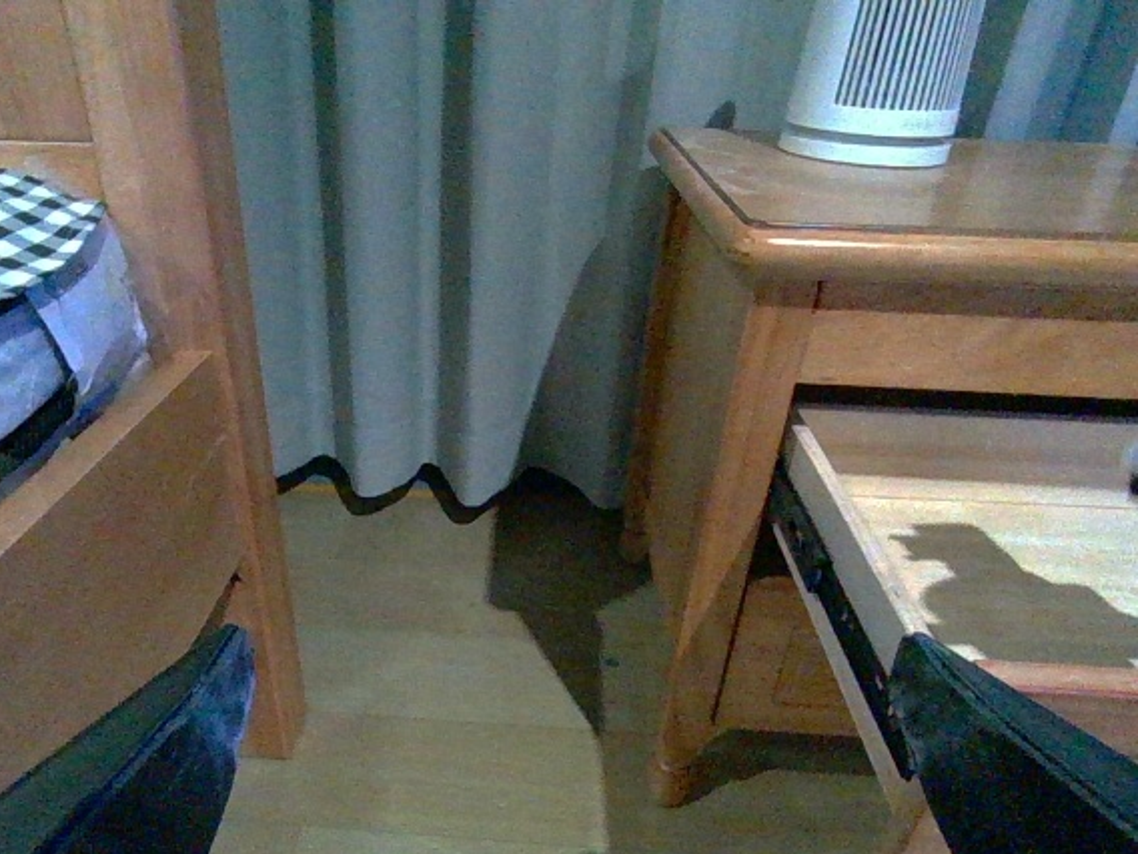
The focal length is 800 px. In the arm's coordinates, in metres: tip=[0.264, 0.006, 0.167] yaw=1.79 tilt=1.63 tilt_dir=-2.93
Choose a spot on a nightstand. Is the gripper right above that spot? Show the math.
Nightstand: at (740, 403)
Spot straight below the gripper: below the image
Offset right in the image ≈ 0.141 m
Offset up in the image ≈ 0.363 m
Image right, in the arm's axes = (cos(yaw), sin(yaw)) = (cos(1.79), sin(1.79)) = (-0.217, 0.976)
Image up, in the arm's axes = (-sin(yaw), cos(yaw)) = (-0.976, -0.217)
Move = offset right · image right + offset up · image up = 0.141 · (-0.217, 0.976) + 0.363 · (-0.976, -0.217) = (-0.385, 0.059) m
Goal = tip + move = (0.264, 0.006) + (-0.385, 0.059) = (-0.121, 0.065) m
Length of the move = √((-0.385)² + 0.059²) = 0.389 m
Lined up (within 0.02 m)? 0.389 ≥ 0.02, so no
